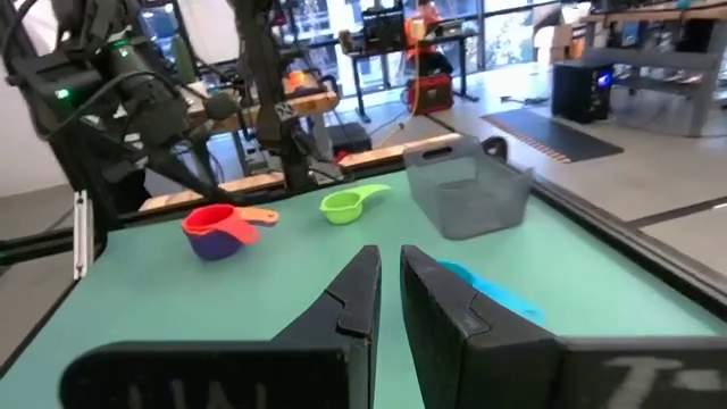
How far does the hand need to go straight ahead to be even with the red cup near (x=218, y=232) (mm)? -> around 327mm
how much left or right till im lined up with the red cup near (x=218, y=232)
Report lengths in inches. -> 7.6in to the left
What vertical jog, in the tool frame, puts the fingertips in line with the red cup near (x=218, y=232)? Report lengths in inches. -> 5.7in down
